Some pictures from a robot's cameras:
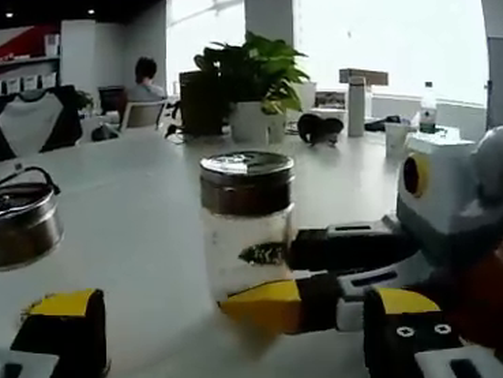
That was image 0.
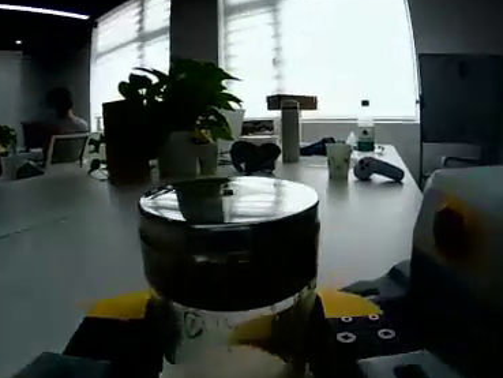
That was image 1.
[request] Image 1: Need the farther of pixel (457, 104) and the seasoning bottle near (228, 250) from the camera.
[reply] Pixel (457, 104).
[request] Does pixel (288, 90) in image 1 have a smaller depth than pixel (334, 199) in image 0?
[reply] No.
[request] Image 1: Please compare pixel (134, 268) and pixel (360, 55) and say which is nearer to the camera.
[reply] Pixel (134, 268).
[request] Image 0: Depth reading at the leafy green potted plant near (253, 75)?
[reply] 84.8 cm.
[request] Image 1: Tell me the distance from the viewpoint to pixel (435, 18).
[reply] 158.1 cm.
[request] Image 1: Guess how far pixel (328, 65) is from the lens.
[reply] 214.6 cm.
